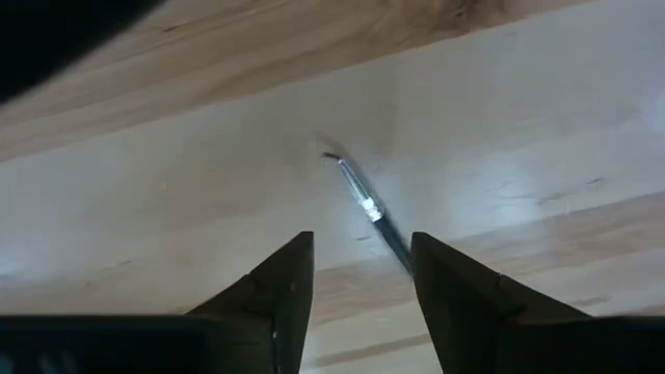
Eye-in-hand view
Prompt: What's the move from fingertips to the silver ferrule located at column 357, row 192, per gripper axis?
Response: left by 2 mm; up by 13 mm; forward by 19 mm

